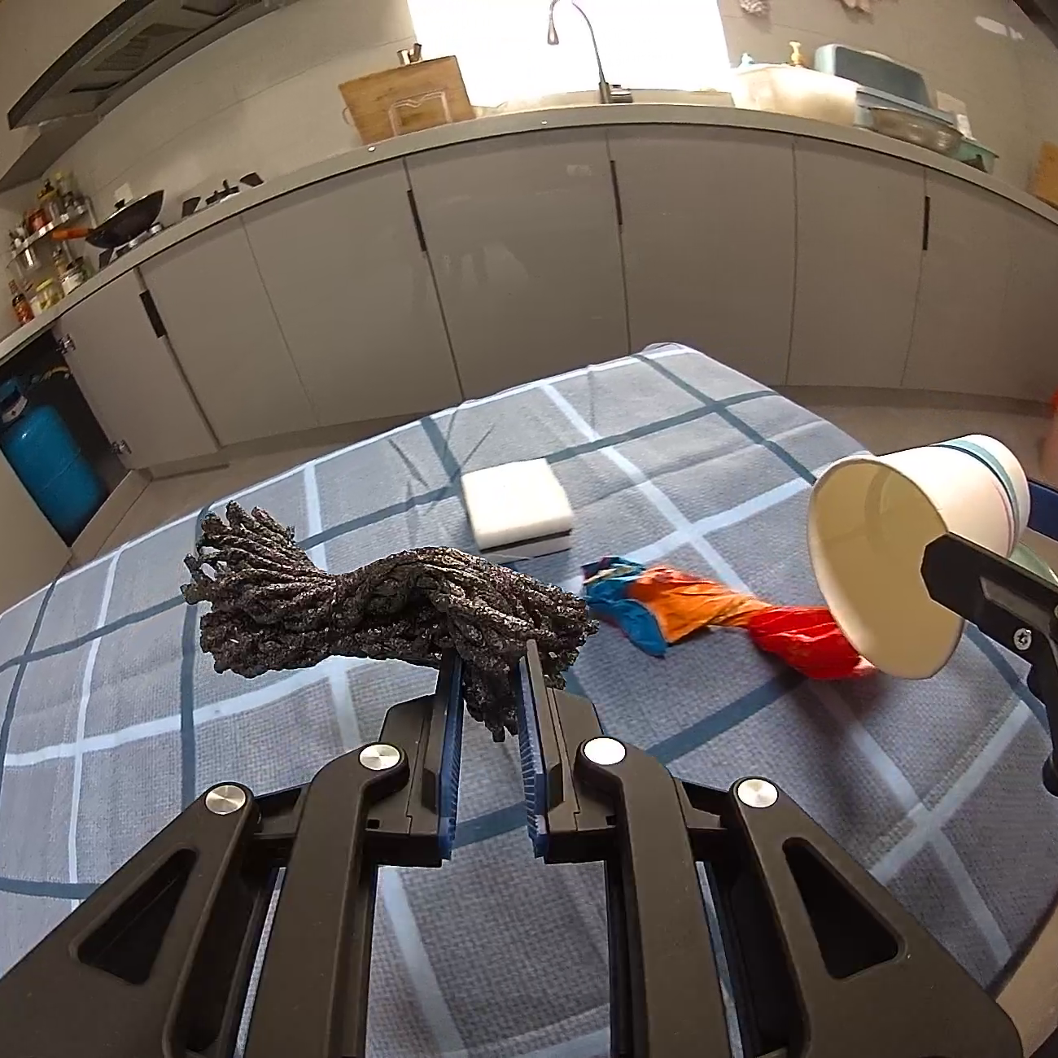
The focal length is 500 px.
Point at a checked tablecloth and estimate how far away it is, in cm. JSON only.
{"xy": [161, 716], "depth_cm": 24.6}
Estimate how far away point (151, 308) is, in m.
1.09
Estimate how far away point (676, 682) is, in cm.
21.3
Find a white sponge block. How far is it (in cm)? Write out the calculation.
Pixel: (517, 508)
Endpoints: (468, 522), (568, 500)
Size in pixels = √((568 - 468)² + (522 - 500)²) = 102 px
True size ≈ 5.7 cm
Distance from the camera = focal length × true size / size in pixels = 500 × 5.7 / 102 = 27.9 cm
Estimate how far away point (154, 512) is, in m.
1.45
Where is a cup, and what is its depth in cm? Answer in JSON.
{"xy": [911, 554], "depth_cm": 11.9}
